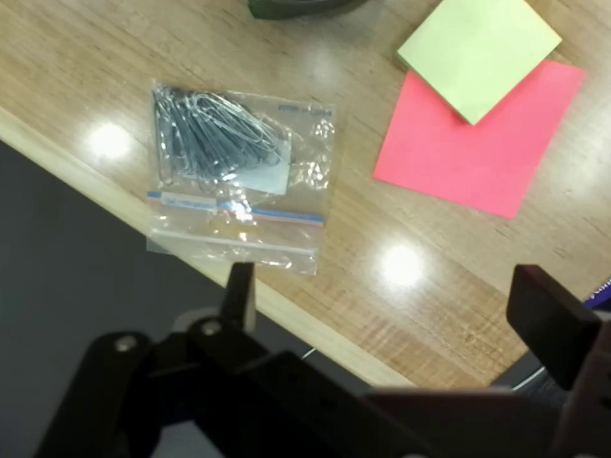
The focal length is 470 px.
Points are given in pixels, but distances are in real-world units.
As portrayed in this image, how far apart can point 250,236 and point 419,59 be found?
13.4 centimetres

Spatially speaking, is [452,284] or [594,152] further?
[452,284]

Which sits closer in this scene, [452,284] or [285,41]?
[285,41]

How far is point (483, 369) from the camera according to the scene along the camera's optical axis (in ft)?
0.931

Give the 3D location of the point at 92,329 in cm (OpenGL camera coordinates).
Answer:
(-72.3, -34.3, -157.4)

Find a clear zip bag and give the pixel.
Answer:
(243, 219)

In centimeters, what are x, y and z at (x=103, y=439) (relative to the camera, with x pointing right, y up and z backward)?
(-3.4, -3.6, -7.8)

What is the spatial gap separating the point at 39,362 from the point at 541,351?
6.234 feet

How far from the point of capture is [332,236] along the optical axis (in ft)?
0.883

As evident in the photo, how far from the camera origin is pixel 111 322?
5.089ft

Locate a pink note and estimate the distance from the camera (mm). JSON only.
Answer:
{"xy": [475, 152], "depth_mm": 238}

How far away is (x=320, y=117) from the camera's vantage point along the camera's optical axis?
0.245 metres

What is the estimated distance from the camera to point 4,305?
1.597 m

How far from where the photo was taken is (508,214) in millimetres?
247

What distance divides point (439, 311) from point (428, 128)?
0.107m

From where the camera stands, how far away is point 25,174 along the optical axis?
139.1 cm

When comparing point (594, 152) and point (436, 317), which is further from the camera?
point (436, 317)

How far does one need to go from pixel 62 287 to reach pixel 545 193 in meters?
1.600

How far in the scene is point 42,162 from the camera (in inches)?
11.16
